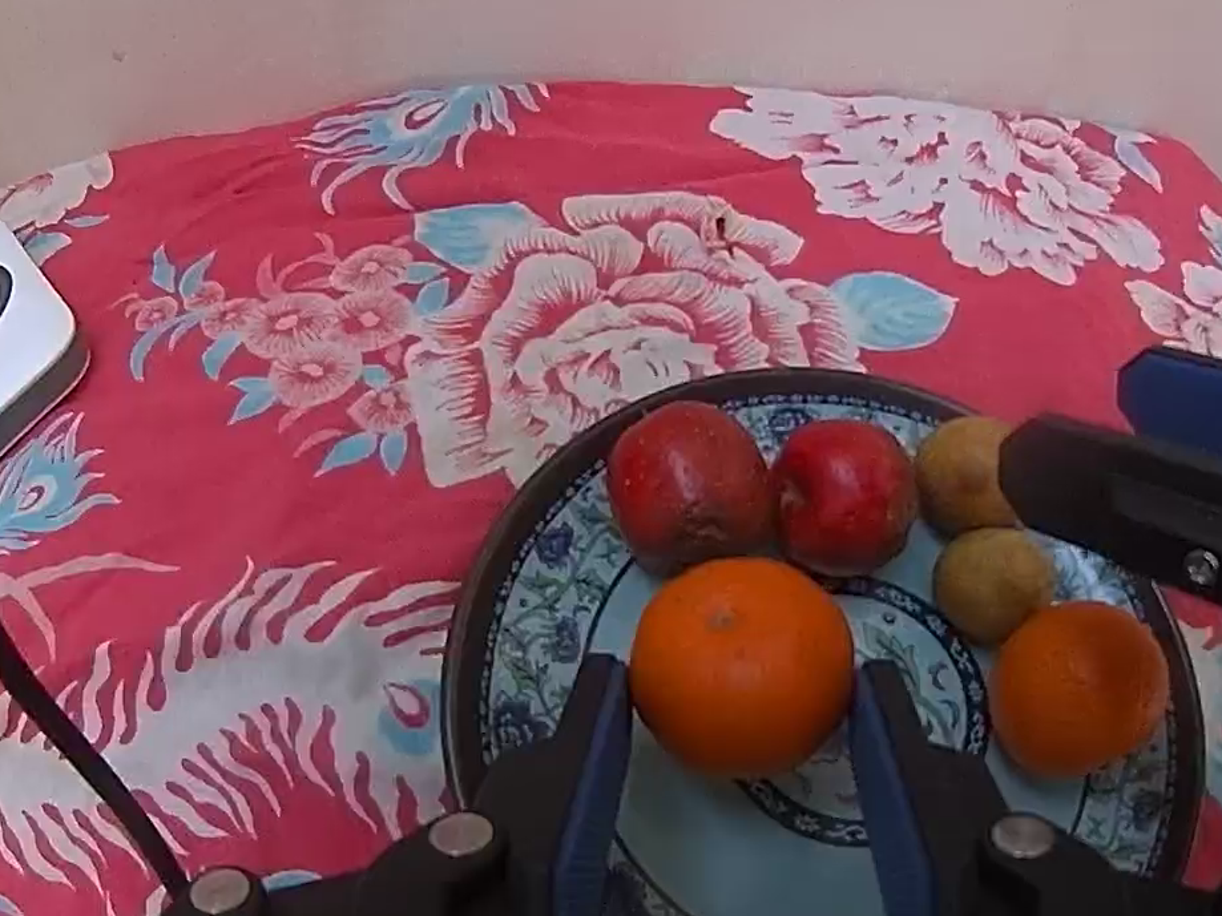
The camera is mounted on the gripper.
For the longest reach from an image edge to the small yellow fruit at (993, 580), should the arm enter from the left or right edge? left
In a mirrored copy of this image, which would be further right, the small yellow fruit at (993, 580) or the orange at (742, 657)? the orange
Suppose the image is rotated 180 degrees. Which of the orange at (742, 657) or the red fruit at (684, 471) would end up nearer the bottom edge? the red fruit
